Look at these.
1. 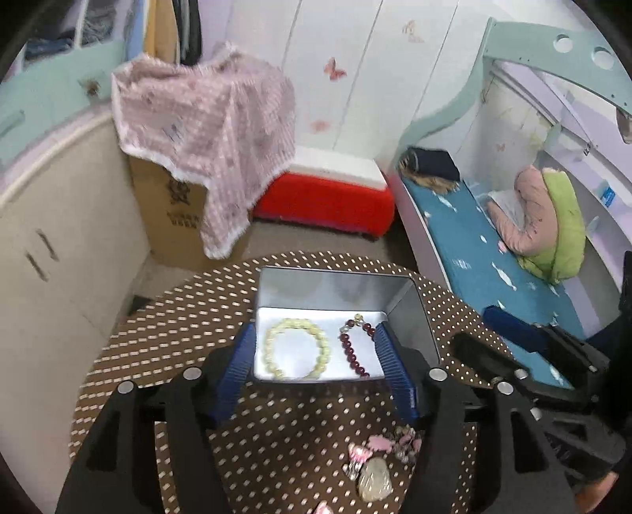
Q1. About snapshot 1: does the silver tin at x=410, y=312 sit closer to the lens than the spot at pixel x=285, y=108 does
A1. Yes

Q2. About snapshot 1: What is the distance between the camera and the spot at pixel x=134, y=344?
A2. Around 7.2 inches

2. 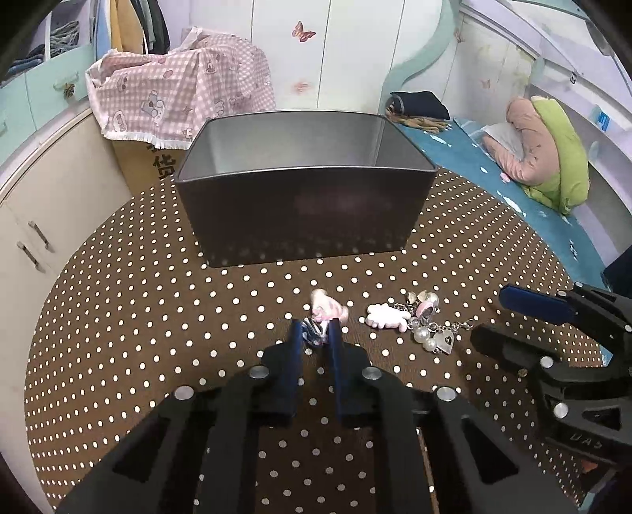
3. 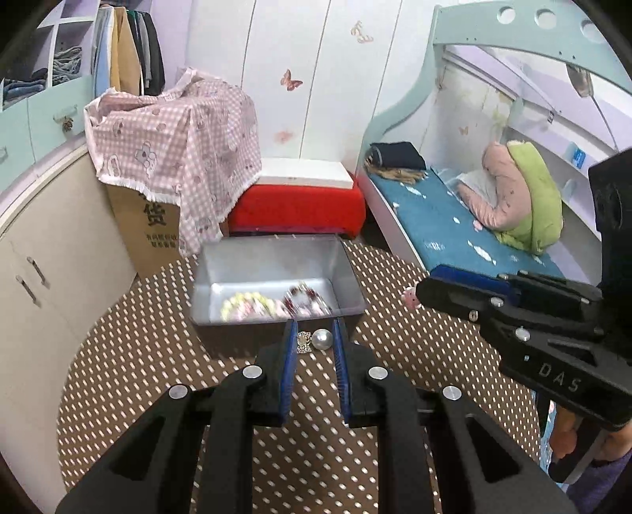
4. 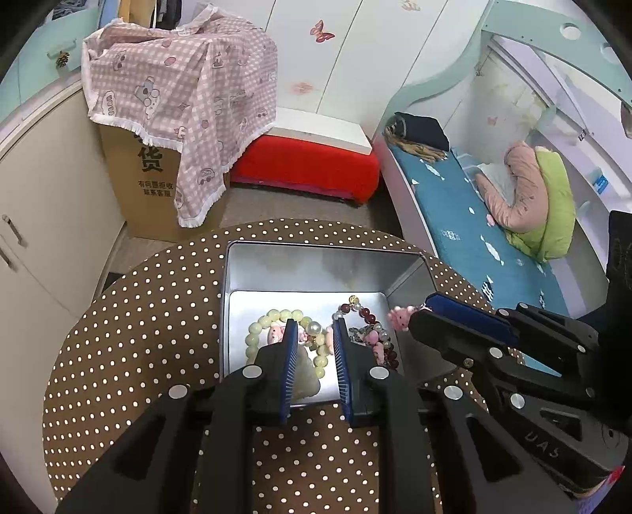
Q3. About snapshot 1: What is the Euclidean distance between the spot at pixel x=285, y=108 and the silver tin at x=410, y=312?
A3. Around 44.4 inches

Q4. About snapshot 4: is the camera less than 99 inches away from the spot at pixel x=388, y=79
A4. Yes

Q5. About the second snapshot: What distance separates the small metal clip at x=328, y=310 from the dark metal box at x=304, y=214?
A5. Around 2.1 inches

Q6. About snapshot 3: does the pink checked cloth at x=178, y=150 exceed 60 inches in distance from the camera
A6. No

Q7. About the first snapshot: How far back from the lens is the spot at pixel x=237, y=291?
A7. Around 10.0 inches

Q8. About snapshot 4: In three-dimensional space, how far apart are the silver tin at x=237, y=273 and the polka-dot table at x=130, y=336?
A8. Around 4.2 inches

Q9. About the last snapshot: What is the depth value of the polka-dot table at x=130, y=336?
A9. Around 5.7 inches

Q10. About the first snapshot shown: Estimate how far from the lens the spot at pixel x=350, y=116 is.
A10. Around 48.1 inches

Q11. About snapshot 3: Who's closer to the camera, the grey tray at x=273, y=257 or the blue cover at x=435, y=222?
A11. The grey tray

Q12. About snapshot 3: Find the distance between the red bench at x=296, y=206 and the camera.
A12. Around 51.1 inches

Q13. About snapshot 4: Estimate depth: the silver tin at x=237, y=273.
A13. Around 6.6 inches

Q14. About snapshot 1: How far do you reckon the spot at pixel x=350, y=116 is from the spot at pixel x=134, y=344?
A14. Around 57.1 inches

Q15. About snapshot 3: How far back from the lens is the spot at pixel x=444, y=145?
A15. Around 56.2 inches

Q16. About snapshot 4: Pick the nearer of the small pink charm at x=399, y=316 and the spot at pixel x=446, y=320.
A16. The spot at pixel x=446, y=320

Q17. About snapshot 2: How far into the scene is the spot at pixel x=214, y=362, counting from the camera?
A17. Around 4.6 inches

